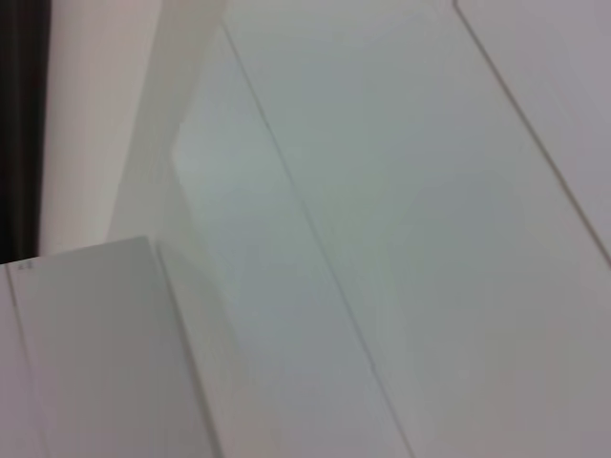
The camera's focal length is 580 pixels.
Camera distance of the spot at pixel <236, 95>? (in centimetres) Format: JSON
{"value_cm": 86.6}

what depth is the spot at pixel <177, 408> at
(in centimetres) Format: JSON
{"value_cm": 148.1}

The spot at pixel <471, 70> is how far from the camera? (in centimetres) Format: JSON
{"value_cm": 50.1}

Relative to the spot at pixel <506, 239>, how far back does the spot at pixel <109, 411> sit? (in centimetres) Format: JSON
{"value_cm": 93.6}

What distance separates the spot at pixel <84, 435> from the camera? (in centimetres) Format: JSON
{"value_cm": 141.4}

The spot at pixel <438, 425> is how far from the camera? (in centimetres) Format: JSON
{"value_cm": 62.9}

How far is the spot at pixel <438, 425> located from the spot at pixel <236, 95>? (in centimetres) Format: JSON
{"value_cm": 53.7}

